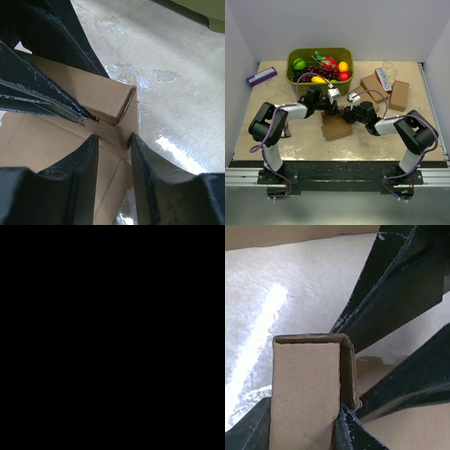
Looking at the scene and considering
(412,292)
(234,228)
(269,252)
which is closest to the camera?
(412,292)

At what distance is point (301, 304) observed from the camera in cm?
22.2

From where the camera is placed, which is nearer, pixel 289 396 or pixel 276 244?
pixel 289 396

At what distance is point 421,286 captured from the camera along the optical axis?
0.152m

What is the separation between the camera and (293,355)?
12.6 cm

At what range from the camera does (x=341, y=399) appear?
0.135 meters

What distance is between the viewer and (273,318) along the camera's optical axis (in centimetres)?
21.4

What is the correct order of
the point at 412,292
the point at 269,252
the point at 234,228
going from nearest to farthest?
the point at 412,292, the point at 234,228, the point at 269,252

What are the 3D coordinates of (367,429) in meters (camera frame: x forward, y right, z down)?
(0.204, 0.017, 0.051)

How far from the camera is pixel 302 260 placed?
0.759 ft

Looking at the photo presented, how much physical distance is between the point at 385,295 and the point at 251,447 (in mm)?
77

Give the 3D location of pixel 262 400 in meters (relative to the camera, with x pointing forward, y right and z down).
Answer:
(0.140, -0.029, 0.025)

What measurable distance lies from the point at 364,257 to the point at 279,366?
5.48 inches

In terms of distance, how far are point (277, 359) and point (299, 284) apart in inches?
4.23

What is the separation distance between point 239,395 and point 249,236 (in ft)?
0.306

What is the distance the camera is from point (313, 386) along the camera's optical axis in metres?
0.123

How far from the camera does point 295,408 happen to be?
0.394 feet

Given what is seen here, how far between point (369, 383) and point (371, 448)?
11.2 centimetres

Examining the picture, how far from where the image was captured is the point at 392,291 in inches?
5.57

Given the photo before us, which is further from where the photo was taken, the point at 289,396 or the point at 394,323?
the point at 394,323

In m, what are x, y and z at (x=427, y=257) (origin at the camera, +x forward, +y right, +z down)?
(0.133, 0.032, -0.029)

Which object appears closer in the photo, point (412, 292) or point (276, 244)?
point (412, 292)
